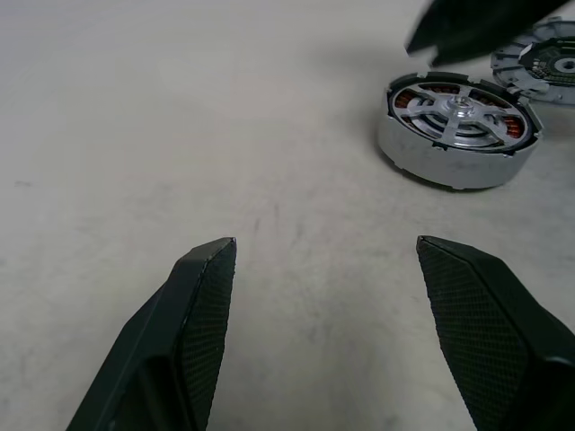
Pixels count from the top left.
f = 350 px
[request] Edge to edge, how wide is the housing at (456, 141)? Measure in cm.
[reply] Approximately 8.9 cm.
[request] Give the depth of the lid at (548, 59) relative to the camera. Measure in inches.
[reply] The depth is 9.0 in.
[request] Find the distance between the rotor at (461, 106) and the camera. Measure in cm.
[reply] 21.3 cm.
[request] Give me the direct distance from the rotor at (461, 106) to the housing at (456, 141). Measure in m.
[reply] Estimated: 0.029 m.
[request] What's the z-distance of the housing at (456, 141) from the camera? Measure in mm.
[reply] The housing at (456, 141) sits about 200 mm away.
